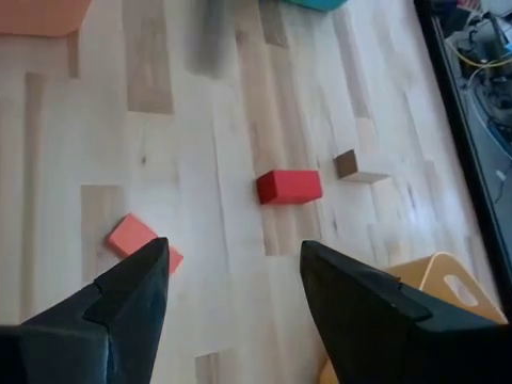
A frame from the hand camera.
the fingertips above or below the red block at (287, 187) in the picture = below
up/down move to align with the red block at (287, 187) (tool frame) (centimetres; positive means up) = -5.9
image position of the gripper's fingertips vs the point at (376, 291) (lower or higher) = higher
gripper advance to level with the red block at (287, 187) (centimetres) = 23.1
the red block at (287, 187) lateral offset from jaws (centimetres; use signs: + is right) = 7.1
